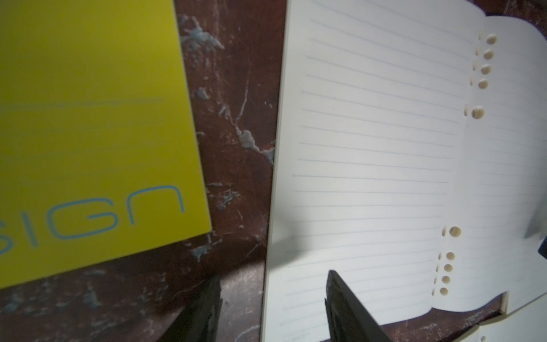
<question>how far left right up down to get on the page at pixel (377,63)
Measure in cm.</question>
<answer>right 6.0 centimetres, up 9.0 centimetres</answer>
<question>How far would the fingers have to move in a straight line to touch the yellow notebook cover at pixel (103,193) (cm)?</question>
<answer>around 8.2 centimetres</answer>
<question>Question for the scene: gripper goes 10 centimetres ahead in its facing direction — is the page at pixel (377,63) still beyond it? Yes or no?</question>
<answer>no</answer>
